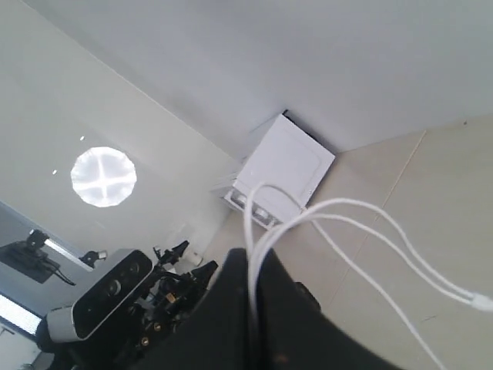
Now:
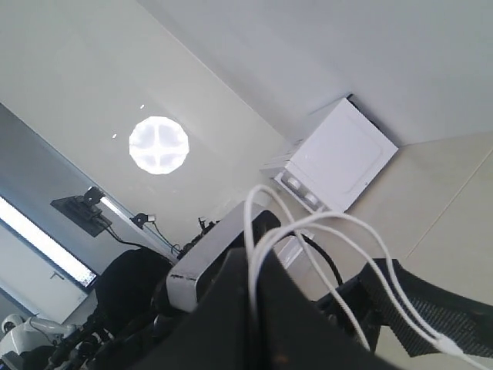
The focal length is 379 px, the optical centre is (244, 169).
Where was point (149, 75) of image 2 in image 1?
[86, 107]
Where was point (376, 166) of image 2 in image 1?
[318, 175]
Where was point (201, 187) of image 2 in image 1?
[153, 215]
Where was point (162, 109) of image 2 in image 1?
[103, 139]
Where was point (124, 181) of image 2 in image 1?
[69, 219]
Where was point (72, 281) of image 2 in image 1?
[24, 335]
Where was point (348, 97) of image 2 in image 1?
[284, 113]
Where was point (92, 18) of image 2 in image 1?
[18, 54]
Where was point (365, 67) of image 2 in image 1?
[295, 84]
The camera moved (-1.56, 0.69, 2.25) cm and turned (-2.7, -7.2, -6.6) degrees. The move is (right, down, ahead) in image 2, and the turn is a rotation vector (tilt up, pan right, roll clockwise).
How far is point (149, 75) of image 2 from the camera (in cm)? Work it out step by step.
In image 1: (86, 107)
Lens distortion: small
Corrected for the turn = (86, 107) rotated by (2.7, 7.2, 6.6) degrees = (147, 77)
Shift in x = 147 - 149 = -2 px, too small to triangulate
Depth by eye: about 214.6 cm
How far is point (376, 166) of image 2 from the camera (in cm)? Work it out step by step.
In image 1: (318, 175)
Lens distortion: small
Corrected for the turn = (318, 175) rotated by (2.7, 7.2, 6.6) degrees = (369, 169)
Shift in x = 369 - 376 = -7 px, too small to triangulate
Depth by eye: about 125.9 cm
